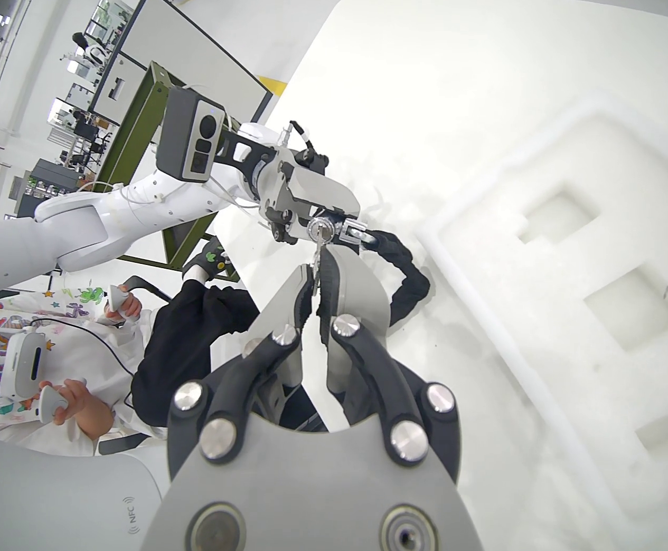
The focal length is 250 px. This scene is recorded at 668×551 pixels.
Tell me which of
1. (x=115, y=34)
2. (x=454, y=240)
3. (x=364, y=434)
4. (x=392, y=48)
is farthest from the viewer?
(x=115, y=34)

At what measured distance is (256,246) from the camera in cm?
51.7

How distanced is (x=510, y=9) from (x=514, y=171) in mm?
247

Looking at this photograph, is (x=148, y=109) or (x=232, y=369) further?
(x=148, y=109)

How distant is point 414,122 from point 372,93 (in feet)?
0.35

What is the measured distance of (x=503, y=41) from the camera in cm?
27.6

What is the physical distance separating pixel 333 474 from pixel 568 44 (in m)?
0.43

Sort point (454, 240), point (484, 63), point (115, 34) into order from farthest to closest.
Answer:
point (115, 34) > point (484, 63) > point (454, 240)

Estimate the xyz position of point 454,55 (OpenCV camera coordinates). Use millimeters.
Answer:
(163, -296, 311)

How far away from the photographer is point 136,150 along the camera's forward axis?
28.22 inches

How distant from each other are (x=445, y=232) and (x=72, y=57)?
6119 millimetres

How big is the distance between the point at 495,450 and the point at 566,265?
0.19 meters

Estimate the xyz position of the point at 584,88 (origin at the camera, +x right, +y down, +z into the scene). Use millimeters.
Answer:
(258, -191, 228)

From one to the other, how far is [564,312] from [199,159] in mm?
327

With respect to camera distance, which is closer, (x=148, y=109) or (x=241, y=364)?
(x=241, y=364)

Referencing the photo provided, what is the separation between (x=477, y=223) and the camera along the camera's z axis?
0.804 ft

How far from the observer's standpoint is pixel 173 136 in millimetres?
184

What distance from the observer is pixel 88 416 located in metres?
0.57

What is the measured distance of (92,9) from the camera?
3057 millimetres

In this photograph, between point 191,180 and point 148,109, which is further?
point 148,109

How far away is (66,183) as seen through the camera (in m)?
3.45

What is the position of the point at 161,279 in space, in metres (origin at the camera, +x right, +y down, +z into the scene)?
(-1.589, 0.033, 2.242)

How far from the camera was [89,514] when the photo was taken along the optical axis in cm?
21.6
